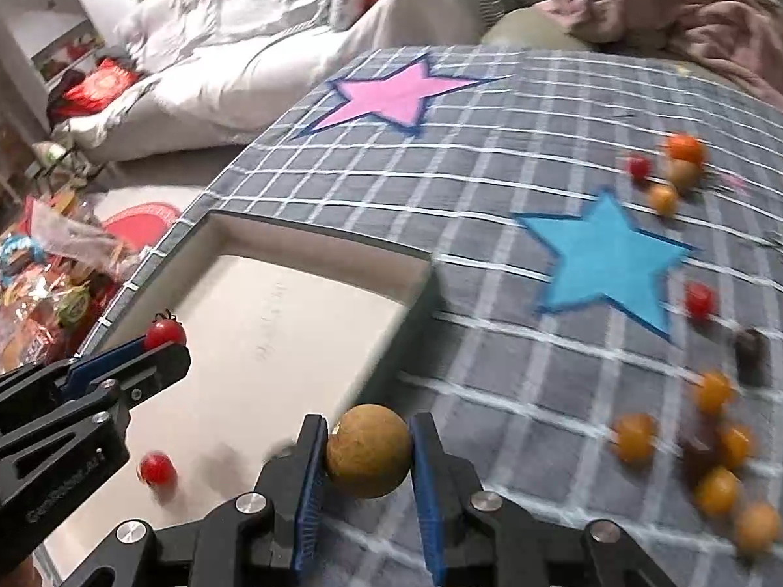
Of the blue star located at x=616, y=262 and the tan round fruit located at x=370, y=441, the one sitting further away is the blue star.
The estimated width of the tan round fruit located at x=370, y=441 is 2.3 cm.
